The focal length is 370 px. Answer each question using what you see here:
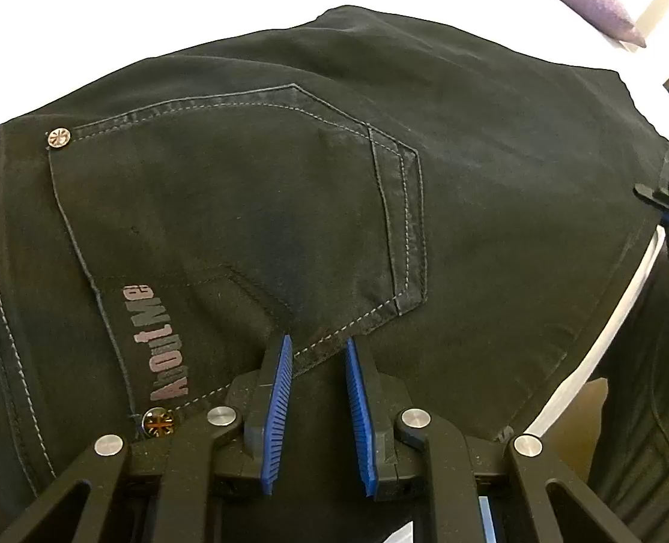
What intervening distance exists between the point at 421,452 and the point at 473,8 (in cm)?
51.4

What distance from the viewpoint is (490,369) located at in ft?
0.500

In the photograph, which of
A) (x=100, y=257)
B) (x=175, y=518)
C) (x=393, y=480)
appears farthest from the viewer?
(x=100, y=257)

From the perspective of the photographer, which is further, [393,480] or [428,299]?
[428,299]

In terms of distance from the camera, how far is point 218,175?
0.165m

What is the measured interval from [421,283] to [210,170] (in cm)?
11.1

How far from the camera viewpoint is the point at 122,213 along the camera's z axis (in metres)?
0.148

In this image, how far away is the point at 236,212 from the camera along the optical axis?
0.159m

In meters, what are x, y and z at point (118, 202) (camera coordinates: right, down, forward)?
(-0.100, -0.031, 0.149)

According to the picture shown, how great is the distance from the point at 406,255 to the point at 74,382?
0.150 metres

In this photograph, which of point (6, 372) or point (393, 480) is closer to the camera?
point (393, 480)

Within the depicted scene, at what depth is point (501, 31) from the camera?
366 mm

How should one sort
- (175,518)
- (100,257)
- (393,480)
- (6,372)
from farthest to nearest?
1. (100,257)
2. (6,372)
3. (393,480)
4. (175,518)

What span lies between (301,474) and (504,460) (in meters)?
0.079

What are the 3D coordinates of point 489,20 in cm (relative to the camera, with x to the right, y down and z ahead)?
(20.6, -32.0, 37.1)

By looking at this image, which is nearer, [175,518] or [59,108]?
[175,518]

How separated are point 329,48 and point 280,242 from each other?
0.455ft

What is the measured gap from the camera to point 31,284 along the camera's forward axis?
0.117 meters

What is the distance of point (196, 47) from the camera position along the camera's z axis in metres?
0.200

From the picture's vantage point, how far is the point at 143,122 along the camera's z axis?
0.171 meters

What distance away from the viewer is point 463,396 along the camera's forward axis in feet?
0.482

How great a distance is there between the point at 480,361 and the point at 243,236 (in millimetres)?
117

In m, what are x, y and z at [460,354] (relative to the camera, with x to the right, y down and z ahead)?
(0.055, 0.036, 0.153)
